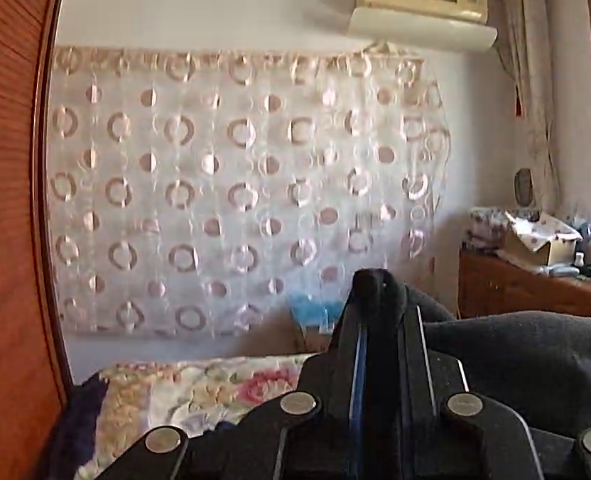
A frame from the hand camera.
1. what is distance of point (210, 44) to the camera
202 cm
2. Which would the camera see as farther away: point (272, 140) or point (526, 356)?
point (272, 140)
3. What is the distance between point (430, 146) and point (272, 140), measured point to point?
86 cm
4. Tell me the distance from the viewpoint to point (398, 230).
229 cm
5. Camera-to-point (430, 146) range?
226 cm
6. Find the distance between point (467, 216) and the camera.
235 cm
